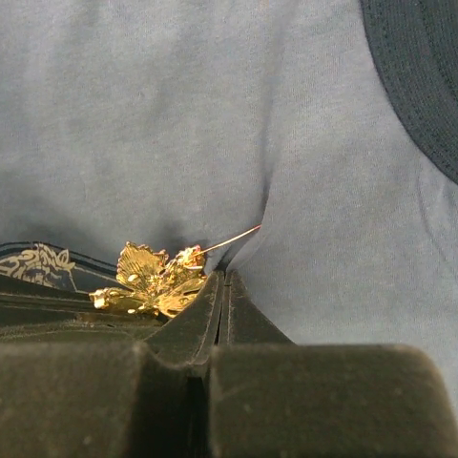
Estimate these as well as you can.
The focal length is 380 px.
For alignment with the clothing at (123, 115), the direction of travel is left.
To be in line with the brooch at (151, 281), the fingertips should slide three centimetres to the left.
The clothing at (123, 115) lies ahead of the gripper tips, along the gripper axis, by four centimetres.
In this image, the depth of the brooch at (151, 281) is roughly fourteen centimetres.
